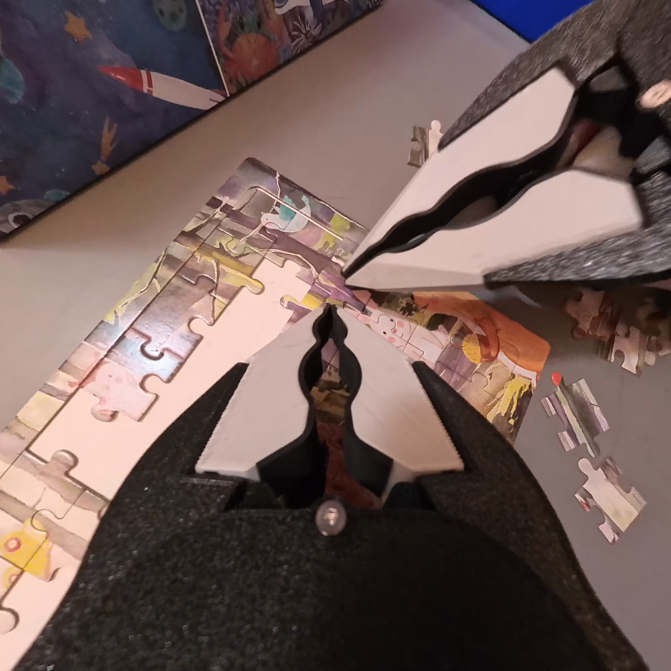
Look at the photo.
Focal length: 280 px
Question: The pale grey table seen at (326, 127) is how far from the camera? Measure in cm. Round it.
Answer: 18

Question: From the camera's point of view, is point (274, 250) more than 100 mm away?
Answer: Yes.

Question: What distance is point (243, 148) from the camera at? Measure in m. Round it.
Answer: 0.17

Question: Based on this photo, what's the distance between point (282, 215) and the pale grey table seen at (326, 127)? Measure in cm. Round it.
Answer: 7

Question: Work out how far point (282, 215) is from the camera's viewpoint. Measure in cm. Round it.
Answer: 16

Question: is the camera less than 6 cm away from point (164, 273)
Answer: No.

